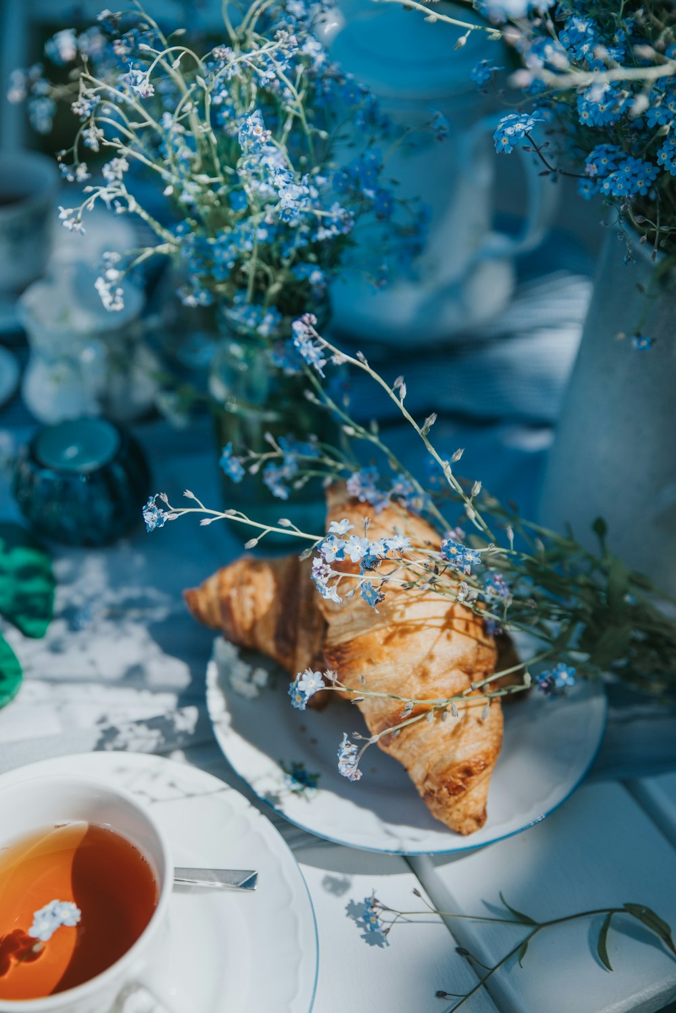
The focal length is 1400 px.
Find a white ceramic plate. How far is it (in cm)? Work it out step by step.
Position in the image: (386, 784)
Endpoints: (222, 748), (583, 778)
Apparent size = sqrt((583 - 222)^2 + (778 - 748)^2) = 362 px
Actual size: about 15.5 cm
Distance = focal length * actual size / apparent size = 1400 * 15.5 / 362 = 59.9 cm
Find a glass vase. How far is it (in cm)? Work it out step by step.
Position in the image: (257, 416)
Endpoints: (225, 309), (289, 548)
Apparent size = sqrt((289 - 225)^2 + (548 - 309)^2) = 247 px
Actual size: about 11.7 cm
Distance = focal length * actual size / apparent size = 1400 * 11.7 / 247 = 66.3 cm
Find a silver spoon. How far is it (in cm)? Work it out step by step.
Position in the image: (217, 878)
Endpoints: (174, 876), (257, 880)
Apparent size = sqrt((257 - 174)^2 + (880 - 876)^2) = 83 px
Actual size: about 3.2 cm
Distance = focal length * actual size / apparent size = 1400 * 3.2 / 83 = 54.0 cm
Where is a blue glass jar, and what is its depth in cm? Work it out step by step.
Position in the image: (82, 481)
Endpoints: (14, 483), (149, 480)
Apparent size = sqrt((149 - 14)^2 + (483 - 480)^2) = 135 px
Actual size: about 6.6 cm
Distance = focal length * actual size / apparent size = 1400 * 6.6 / 135 = 68.4 cm
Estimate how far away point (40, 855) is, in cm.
51.9
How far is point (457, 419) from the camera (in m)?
0.789
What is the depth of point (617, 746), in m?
0.630
